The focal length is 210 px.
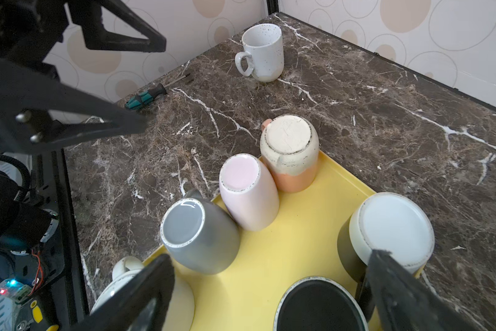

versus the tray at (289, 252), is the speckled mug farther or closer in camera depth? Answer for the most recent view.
farther
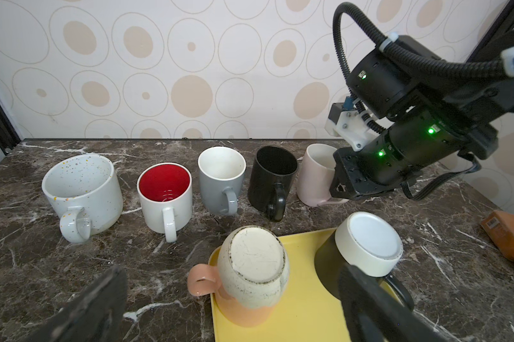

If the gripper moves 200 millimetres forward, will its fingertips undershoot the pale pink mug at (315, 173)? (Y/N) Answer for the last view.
Y.
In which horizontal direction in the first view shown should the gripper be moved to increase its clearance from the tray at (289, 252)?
left
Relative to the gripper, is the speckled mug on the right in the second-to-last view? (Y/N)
N.
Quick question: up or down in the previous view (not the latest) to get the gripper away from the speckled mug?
down
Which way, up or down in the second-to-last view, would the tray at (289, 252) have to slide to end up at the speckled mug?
up
